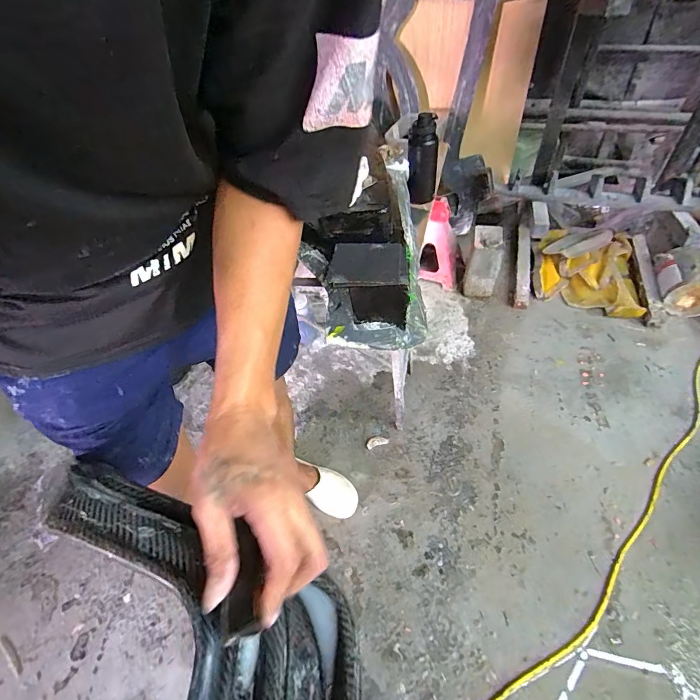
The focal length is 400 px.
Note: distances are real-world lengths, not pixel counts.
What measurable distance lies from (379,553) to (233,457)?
88.0cm

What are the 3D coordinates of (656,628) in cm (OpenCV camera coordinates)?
(68.6, 62.3, 88.7)

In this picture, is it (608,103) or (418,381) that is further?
(608,103)

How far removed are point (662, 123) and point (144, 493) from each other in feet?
7.714

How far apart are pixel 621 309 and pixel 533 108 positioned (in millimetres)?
1032

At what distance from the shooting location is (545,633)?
885 mm

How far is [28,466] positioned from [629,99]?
111.34 inches

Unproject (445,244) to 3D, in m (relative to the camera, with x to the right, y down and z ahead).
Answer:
(0.390, -0.432, 1.617)

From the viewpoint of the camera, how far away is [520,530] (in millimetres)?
1032

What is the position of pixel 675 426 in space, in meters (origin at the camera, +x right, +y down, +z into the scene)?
(0.974, 0.229, 1.186)

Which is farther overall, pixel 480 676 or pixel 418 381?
pixel 418 381

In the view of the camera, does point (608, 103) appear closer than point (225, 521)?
No

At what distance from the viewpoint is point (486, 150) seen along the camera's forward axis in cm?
171.5

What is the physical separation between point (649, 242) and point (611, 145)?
0.978 meters

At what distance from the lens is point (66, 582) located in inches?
40.70

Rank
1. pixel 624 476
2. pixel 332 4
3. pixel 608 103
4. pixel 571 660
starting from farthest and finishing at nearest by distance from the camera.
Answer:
pixel 608 103 → pixel 624 476 → pixel 571 660 → pixel 332 4

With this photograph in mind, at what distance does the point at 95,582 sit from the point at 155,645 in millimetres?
241

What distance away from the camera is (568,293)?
160.8 centimetres

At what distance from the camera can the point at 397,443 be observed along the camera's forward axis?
1.215m

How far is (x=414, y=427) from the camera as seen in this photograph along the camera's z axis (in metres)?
1.249

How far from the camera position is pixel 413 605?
952 millimetres

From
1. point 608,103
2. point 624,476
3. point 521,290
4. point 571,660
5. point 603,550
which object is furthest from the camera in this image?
point 608,103

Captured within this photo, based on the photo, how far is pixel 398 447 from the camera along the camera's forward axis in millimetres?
1205
